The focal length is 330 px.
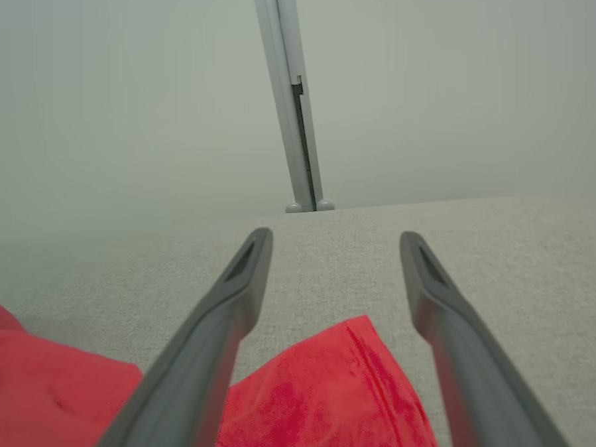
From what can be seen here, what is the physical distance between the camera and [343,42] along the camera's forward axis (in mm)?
544

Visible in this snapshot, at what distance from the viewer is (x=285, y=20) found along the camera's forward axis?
1.800ft

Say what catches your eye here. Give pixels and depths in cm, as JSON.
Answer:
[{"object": "garment", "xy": [326, 397], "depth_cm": 17.7}]

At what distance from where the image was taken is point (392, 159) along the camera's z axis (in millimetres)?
630

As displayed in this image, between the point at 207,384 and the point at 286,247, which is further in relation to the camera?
the point at 286,247

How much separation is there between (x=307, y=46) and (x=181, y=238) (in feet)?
1.28

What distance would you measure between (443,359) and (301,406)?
0.441 ft

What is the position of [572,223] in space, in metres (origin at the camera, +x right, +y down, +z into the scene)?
(0.281, 0.000, 0.295)

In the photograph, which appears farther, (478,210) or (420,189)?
(420,189)

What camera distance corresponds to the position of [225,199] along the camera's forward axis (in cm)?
74.6

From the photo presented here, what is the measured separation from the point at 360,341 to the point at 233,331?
0.470ft

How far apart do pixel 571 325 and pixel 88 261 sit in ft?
1.54

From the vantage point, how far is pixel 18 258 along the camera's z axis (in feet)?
1.47

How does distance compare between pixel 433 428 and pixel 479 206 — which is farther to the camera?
pixel 479 206

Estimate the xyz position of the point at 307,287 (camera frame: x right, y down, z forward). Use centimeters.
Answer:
(0.9, 5.4, 27.7)

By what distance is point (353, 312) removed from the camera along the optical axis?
0.24 metres

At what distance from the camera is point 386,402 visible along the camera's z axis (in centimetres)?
16.8

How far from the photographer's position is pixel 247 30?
56.6 cm
